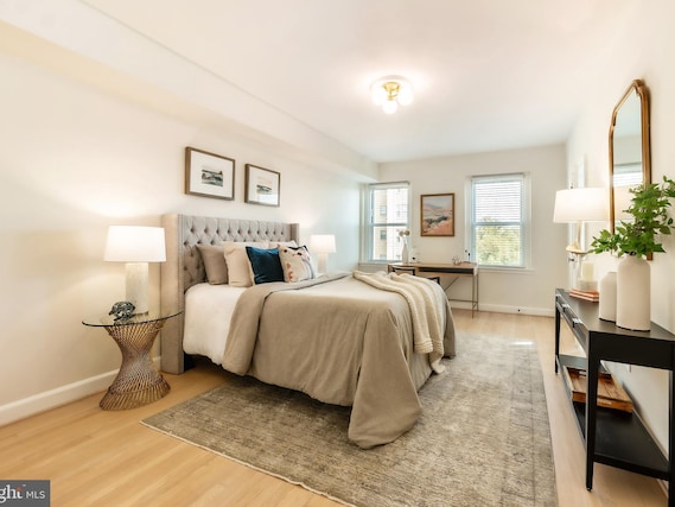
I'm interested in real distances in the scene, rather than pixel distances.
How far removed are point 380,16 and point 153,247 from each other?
7.06 ft

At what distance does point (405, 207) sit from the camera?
599 centimetres

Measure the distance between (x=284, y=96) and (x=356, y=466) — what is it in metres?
3.10

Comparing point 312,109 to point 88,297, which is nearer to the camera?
point 88,297

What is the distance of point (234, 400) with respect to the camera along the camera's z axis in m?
2.40

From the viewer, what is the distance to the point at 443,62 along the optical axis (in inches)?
103

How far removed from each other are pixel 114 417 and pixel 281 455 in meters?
1.21

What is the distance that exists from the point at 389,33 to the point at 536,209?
376cm

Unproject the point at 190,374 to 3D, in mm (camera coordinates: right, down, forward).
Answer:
(-1226, 1012, 2898)

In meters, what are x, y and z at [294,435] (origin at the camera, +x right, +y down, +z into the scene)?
(-0.24, 1.04, 1.97)

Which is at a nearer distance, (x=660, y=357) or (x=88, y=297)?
(x=660, y=357)

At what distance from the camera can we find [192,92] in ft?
8.99

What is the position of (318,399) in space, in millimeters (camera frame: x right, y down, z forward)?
(-117, 922, 2165)

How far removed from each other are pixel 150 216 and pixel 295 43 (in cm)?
183

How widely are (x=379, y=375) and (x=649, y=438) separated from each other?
4.31 ft

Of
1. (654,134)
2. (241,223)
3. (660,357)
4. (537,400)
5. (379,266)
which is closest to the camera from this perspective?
(660,357)

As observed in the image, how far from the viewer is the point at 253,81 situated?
3.01 meters

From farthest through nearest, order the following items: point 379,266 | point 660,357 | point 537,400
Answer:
point 379,266, point 537,400, point 660,357

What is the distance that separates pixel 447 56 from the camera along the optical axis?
2.53 m

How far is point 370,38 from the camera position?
7.66ft

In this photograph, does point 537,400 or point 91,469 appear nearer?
point 91,469

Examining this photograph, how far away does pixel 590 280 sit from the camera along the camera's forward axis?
7.74ft

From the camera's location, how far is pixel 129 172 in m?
2.79
